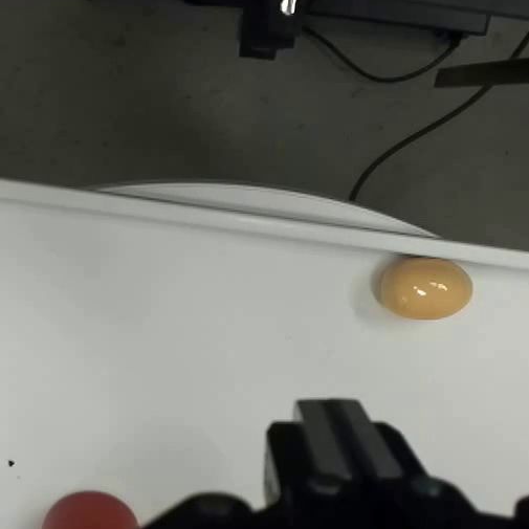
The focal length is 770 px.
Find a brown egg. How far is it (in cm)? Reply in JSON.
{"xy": [423, 284], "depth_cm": 54.5}
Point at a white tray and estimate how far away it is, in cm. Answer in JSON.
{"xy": [84, 333], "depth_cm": 59.6}
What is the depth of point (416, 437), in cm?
63.1
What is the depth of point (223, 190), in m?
0.56
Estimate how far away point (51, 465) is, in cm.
64.1
